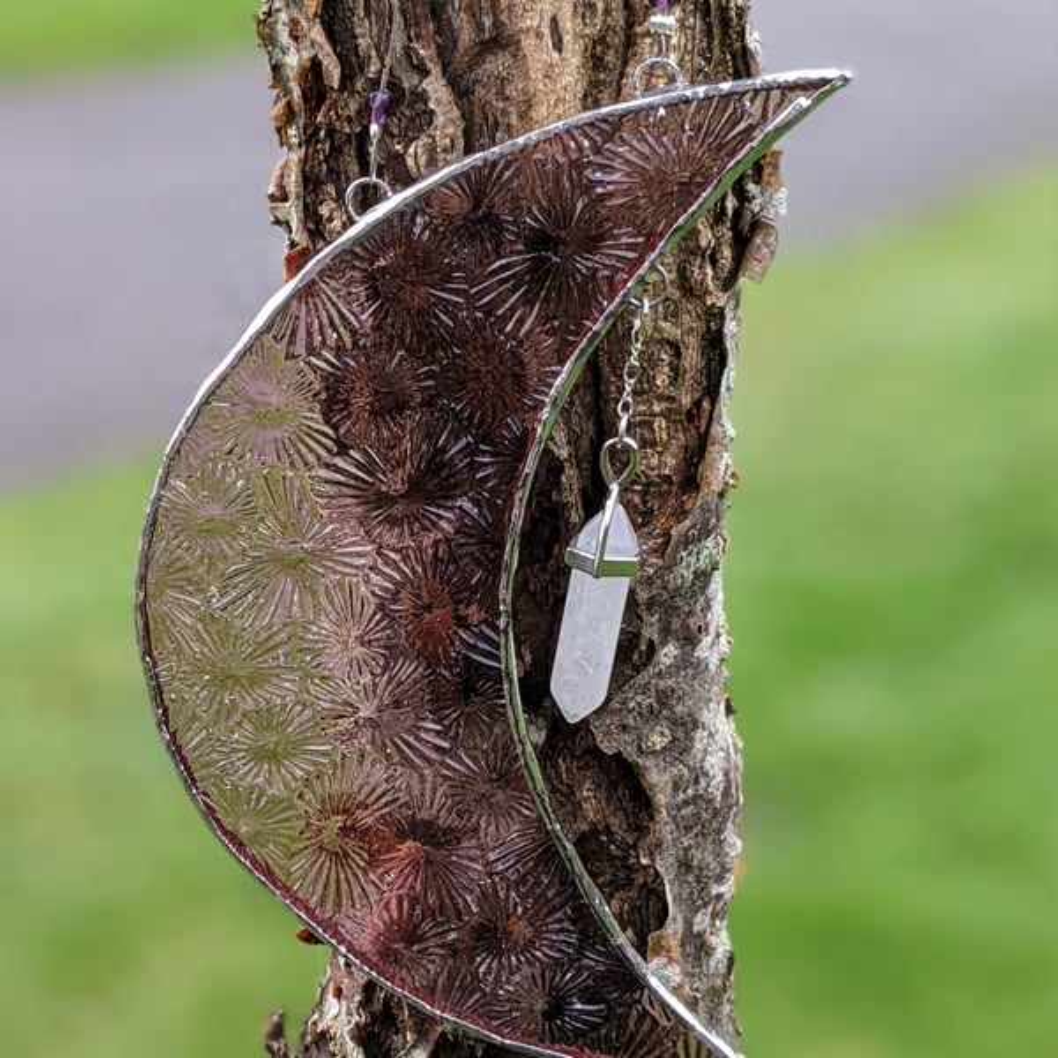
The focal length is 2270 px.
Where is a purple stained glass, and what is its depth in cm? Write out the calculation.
Pixel: (415, 566)
Edge pixels: (365, 968), (492, 150)
Apparent size = sqrt((492 - 365)**2 + (968 - 150)**2) = 828 px
Real size ~ 12.5 cm
Distance = focal length * real size / apparent size = 2270 * 12.5 / 828 = 34.3 cm
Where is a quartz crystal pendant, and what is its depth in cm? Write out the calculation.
Pixel: (593, 610)
Edge pixels: (572, 722), (616, 489)
Apparent size = sqrt((616 - 572)**2 + (722 - 489)**2) = 237 px
Real size ~ 3.5 cm
Distance = focal length * real size / apparent size = 2270 * 3.5 / 237 = 33.5 cm
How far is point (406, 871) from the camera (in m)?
0.349
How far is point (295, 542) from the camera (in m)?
0.342
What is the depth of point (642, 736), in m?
0.355
